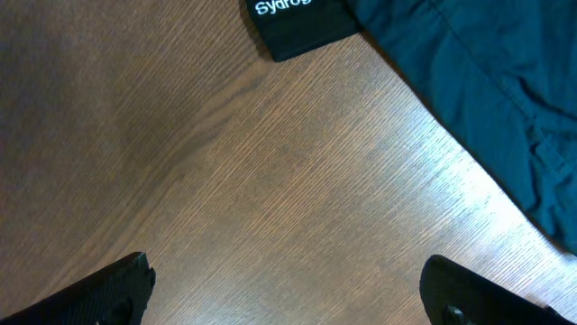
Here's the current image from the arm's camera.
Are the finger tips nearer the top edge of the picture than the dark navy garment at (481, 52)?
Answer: No.
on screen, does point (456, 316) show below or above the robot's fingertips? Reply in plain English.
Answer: In the picture, point (456, 316) is below the robot's fingertips.
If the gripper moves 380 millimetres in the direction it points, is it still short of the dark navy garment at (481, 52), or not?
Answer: No
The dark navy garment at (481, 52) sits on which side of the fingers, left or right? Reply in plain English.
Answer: That's right.
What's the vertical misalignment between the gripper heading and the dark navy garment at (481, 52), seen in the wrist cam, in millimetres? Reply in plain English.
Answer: You need 55 millimetres up.
